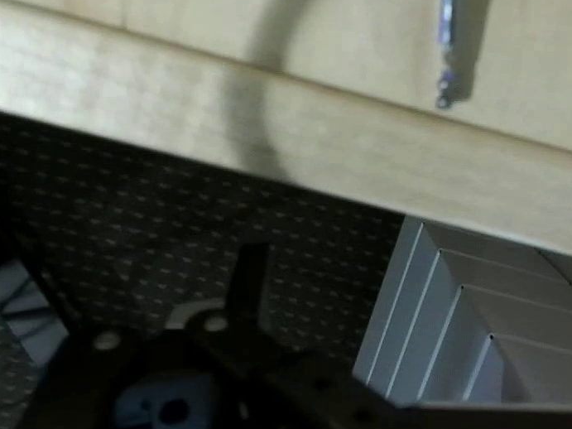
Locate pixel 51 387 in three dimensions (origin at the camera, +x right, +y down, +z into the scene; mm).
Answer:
(-36, 27, 98)

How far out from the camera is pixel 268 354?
4.09 inches

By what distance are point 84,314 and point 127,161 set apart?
24.7 cm

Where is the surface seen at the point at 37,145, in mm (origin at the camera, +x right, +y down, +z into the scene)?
(-335, -94, 849)

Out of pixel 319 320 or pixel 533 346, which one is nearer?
pixel 533 346

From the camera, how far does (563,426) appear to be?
3.61 inches

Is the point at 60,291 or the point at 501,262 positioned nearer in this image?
the point at 501,262

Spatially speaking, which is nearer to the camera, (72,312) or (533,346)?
(533,346)

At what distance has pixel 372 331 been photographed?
0.709 metres

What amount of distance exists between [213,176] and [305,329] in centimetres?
26.8

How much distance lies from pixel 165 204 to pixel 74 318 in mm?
226

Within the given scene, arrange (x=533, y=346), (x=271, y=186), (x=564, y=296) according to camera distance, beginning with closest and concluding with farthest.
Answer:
(x=533, y=346) < (x=564, y=296) < (x=271, y=186)

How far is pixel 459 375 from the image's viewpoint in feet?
1.392

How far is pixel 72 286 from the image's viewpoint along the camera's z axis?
2.998ft

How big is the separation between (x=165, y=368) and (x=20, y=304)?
2.752 ft

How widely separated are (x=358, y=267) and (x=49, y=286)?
44.2 centimetres

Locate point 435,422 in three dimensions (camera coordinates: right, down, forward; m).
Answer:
(0.022, 0.031, 0.090)

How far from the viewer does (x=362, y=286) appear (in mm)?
892

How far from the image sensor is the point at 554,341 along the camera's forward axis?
40.0 cm

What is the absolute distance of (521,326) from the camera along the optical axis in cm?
41.2

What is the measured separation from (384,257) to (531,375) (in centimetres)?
53.3

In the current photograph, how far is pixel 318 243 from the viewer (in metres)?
0.867

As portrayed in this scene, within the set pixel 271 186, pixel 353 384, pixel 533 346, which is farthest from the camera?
pixel 271 186
